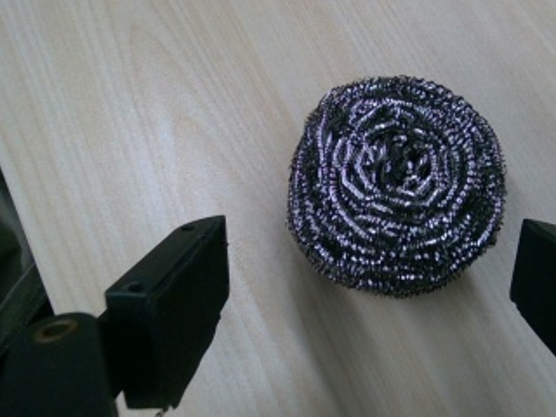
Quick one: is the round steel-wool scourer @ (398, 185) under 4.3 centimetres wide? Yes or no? no
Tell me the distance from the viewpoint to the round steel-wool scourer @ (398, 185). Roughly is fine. 9 centimetres
